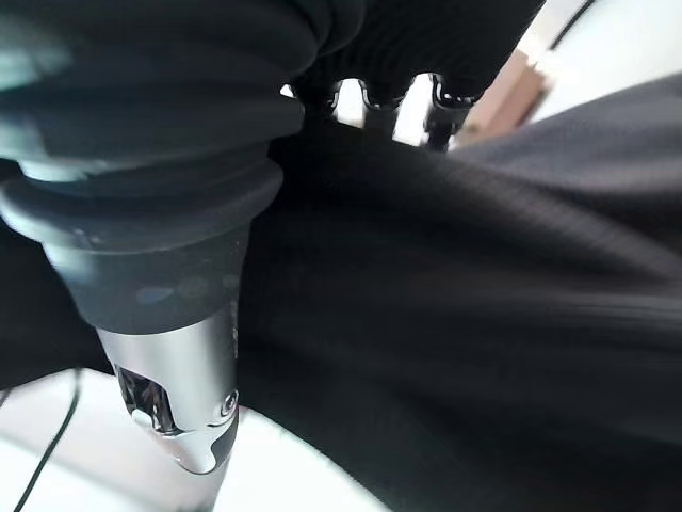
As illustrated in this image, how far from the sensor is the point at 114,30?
36 millimetres

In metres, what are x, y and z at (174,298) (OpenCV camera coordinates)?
(-0.030, 0.005, 0.064)

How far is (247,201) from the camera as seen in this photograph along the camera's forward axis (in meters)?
0.06

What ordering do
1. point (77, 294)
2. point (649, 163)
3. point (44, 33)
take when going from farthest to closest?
point (649, 163) > point (77, 294) > point (44, 33)

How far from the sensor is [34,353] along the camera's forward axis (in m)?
0.10

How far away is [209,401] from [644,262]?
10.8 cm

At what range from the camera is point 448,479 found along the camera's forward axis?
8.2 cm

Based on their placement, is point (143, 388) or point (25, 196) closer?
point (25, 196)

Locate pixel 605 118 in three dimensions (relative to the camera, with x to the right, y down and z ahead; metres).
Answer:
(0.094, -0.052, 0.114)

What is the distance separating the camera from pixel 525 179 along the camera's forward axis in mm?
84

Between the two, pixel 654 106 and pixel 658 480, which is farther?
pixel 654 106

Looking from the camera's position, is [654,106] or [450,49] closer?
[450,49]

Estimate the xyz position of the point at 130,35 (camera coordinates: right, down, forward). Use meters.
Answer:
(-0.022, -0.026, 0.037)

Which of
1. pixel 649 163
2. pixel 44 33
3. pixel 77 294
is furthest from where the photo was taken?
pixel 649 163

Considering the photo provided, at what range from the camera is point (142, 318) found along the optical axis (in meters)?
0.07

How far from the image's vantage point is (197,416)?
0.279 ft

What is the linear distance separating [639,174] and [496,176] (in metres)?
0.05

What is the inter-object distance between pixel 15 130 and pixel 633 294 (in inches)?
4.69

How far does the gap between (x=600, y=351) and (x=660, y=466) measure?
0.03 metres

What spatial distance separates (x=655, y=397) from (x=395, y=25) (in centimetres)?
9.2

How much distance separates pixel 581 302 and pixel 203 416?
95mm

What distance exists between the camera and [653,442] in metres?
0.07

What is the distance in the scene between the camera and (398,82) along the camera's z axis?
0.08 m
